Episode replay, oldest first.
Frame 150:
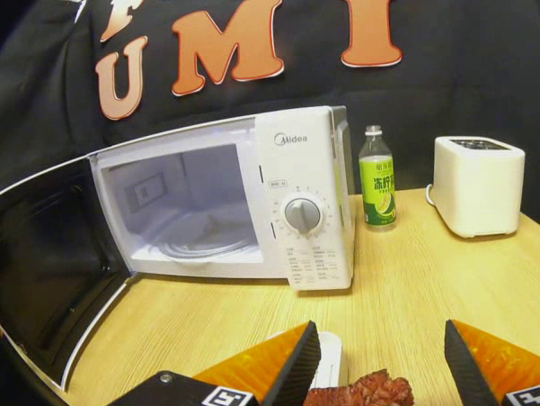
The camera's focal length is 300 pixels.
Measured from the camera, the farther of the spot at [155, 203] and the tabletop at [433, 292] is the spot at [155, 203].
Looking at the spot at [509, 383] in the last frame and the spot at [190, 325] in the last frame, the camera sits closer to the spot at [509, 383] in the last frame.
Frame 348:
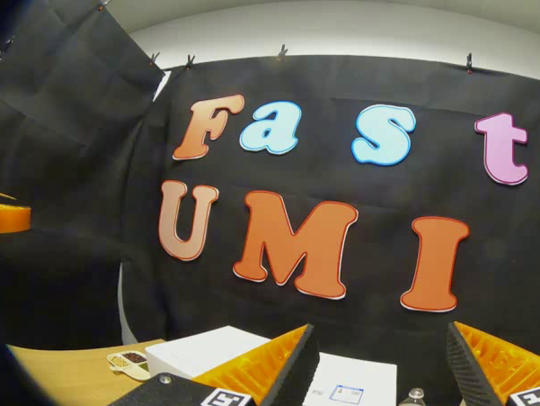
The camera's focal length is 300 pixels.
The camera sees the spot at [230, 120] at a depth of one hundred one centimetres.
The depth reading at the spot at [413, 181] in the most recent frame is sixty-nine centimetres.
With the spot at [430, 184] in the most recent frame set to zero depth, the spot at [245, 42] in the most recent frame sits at one hundred twenty-five centimetres.
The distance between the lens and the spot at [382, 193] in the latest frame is seventy-one centimetres.
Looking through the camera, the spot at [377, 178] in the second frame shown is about seventy-three centimetres away.
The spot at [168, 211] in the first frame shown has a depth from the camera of fifty-nine centimetres.
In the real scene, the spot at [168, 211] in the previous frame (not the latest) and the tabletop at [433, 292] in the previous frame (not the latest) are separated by fifty-two centimetres, point to point.
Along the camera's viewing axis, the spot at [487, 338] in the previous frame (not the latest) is nine centimetres out.
